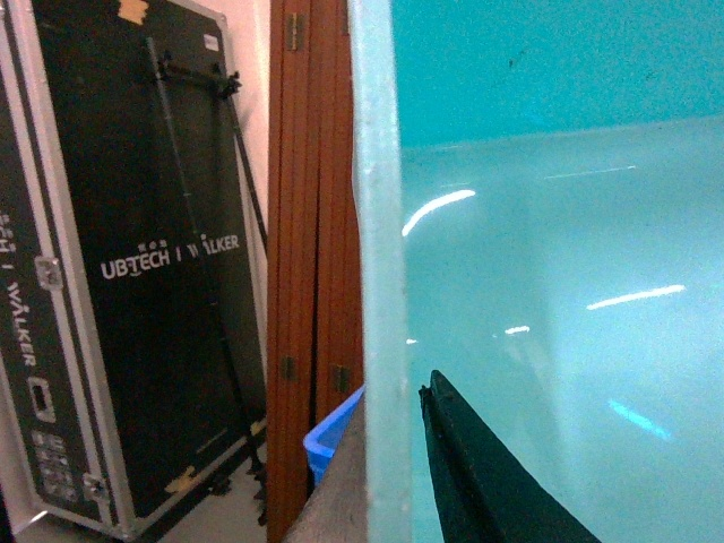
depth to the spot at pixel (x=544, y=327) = 150 mm
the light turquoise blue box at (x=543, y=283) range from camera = 150 mm
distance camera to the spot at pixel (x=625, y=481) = 147 mm
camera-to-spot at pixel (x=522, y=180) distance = 151 mm
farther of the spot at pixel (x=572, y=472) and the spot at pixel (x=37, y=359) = the spot at pixel (x=37, y=359)
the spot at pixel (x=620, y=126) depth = 157 mm
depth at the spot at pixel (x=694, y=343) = 152 mm
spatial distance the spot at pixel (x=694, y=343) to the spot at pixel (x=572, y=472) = 60 mm
